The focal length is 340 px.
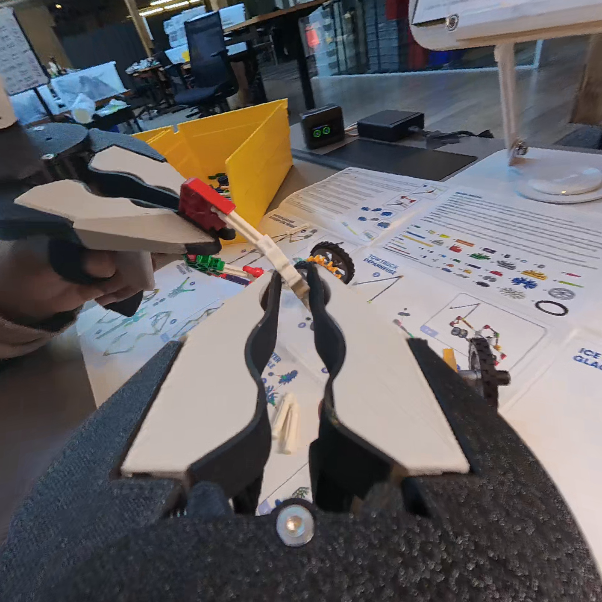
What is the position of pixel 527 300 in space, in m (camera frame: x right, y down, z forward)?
(0.166, -0.001, 0.256)

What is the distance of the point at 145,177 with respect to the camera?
17.7 cm

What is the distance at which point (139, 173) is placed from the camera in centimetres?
18.0

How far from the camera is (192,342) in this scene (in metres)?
0.093

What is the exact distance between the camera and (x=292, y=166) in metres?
0.613

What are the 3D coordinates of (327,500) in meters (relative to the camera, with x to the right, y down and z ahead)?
(0.013, 0.105, 0.181)

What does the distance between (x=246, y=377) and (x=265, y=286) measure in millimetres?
43

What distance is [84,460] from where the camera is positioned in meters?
0.064

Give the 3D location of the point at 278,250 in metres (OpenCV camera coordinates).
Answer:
(-0.010, -0.020, 0.137)

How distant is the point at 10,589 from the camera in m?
0.048

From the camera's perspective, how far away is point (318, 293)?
0.398 feet

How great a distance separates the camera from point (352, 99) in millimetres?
4058

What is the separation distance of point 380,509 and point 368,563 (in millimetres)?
10

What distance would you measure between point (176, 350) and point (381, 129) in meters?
0.612

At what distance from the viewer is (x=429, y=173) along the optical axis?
46.5 centimetres
